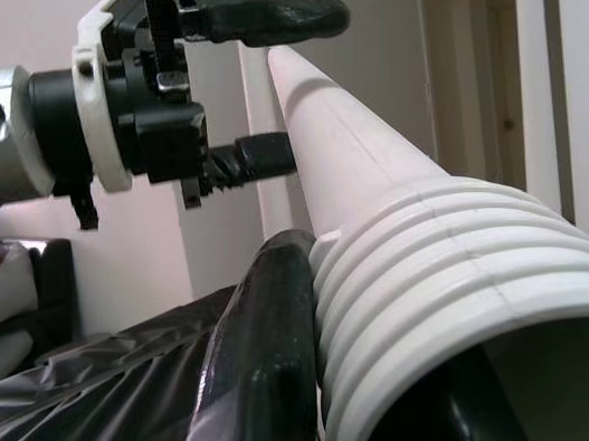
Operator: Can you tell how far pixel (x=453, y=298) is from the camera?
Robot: about 6.3 centimeters
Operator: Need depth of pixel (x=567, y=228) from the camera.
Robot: about 6.9 centimeters
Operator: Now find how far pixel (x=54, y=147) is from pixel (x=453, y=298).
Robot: about 16.7 centimeters
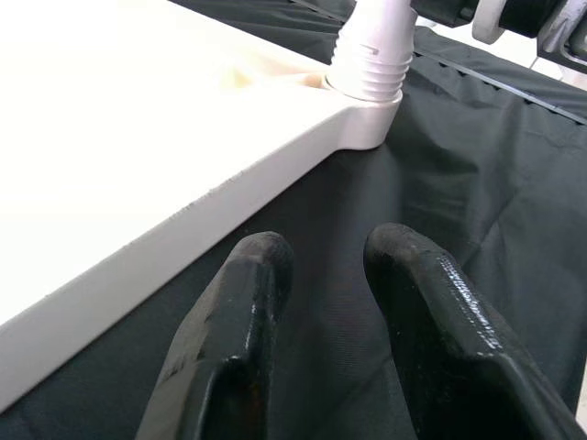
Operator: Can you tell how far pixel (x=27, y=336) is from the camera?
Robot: about 10.4 centimeters
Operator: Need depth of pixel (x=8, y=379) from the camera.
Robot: about 10.5 centimeters
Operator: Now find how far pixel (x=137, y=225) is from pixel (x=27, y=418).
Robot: about 6.3 centimeters
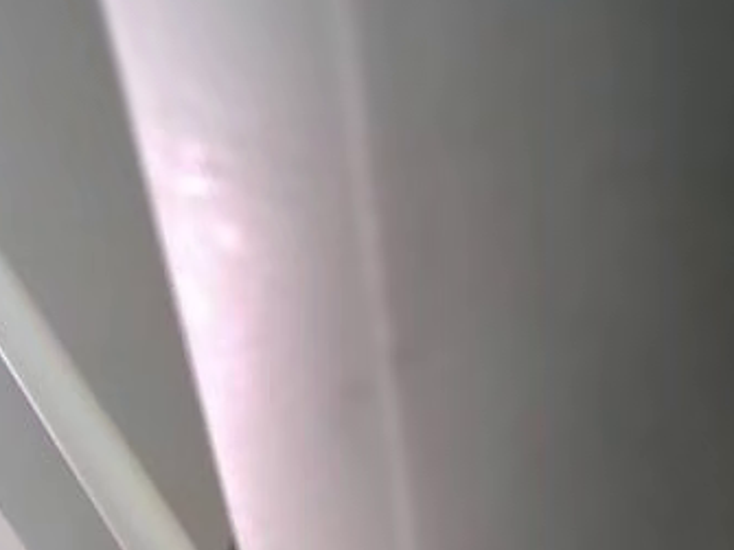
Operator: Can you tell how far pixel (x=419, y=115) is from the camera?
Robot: about 4.1 centimeters
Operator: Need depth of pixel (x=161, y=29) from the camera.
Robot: about 5.0 centimeters
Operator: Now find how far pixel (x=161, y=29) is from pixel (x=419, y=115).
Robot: about 1.7 centimeters
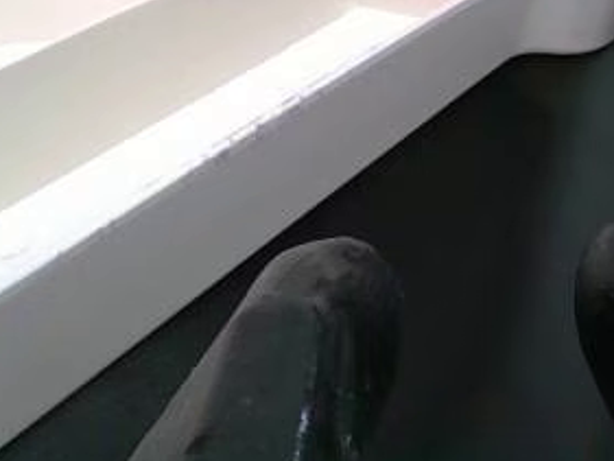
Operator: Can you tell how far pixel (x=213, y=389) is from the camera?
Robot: about 7.0 centimeters
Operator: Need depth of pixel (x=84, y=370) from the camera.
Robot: about 15.9 centimeters
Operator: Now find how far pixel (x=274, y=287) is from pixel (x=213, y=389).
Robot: about 1.7 centimeters
